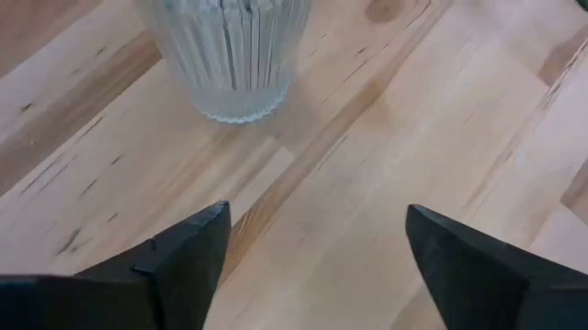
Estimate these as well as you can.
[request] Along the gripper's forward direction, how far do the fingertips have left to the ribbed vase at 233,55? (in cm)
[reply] 1.9 cm.
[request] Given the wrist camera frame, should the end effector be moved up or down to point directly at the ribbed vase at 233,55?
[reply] Up.
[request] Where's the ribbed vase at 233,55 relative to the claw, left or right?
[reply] Left.
